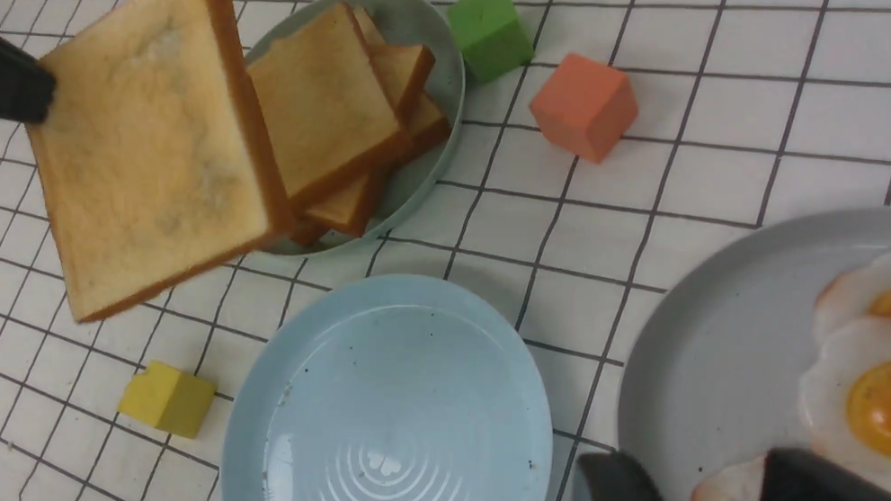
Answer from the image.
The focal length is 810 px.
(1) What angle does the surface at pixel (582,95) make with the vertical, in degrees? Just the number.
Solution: 90
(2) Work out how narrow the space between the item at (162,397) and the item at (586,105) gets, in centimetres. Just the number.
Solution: 24.1
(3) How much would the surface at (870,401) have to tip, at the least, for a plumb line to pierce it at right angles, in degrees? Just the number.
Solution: 16
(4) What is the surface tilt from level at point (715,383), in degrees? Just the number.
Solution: 2
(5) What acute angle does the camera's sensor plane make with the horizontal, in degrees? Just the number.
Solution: 34
